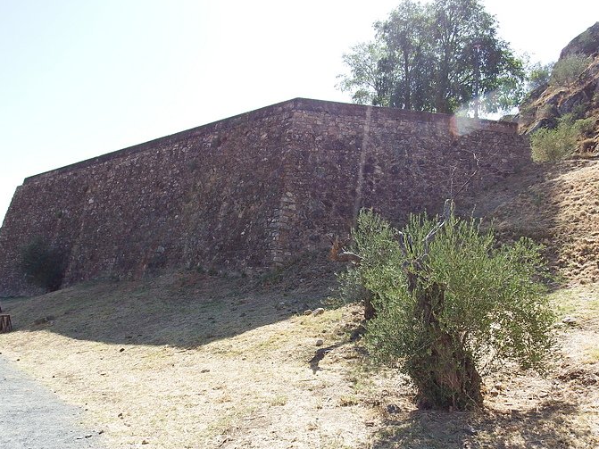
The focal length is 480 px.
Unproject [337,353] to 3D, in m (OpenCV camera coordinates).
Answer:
(0.52, 1.75, 6.51)

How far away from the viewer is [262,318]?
9067 mm

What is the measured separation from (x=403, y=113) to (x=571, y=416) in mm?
11825

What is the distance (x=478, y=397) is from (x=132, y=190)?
15830 mm

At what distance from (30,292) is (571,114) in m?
29.2

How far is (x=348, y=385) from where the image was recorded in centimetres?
541

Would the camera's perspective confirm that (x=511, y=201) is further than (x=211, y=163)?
No

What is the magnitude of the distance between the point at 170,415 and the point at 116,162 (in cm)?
1581

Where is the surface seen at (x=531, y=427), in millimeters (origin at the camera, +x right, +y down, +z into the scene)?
(1843, 1612, 3853)

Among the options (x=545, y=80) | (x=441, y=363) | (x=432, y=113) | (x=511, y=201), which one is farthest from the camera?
(x=545, y=80)

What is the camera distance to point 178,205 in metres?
15.8

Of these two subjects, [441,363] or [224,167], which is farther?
[224,167]

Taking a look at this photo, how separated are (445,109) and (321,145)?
1244cm

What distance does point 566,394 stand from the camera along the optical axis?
14.3ft

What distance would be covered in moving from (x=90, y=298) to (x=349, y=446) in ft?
40.4

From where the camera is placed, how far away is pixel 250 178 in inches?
550

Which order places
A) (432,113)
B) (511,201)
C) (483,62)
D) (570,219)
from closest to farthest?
(570,219)
(511,201)
(432,113)
(483,62)

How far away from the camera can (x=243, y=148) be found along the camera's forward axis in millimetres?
14579

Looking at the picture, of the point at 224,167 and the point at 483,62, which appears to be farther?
the point at 483,62

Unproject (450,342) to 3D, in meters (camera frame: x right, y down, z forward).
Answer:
(1.40, 1.10, 4.49)

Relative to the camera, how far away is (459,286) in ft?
14.6

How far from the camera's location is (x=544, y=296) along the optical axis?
4986mm

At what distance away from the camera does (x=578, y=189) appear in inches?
438
